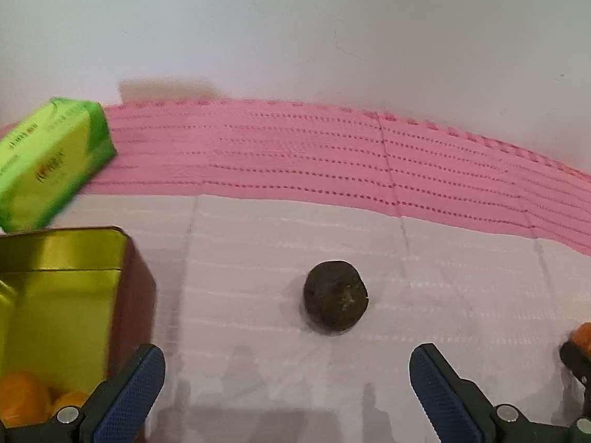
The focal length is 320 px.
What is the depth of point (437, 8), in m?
0.208
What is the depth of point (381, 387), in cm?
16.6
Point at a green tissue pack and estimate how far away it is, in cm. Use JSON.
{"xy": [24, 179], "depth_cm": 17.9}
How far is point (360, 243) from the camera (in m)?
0.221
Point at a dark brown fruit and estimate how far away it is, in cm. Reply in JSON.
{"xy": [334, 287], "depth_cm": 16.9}
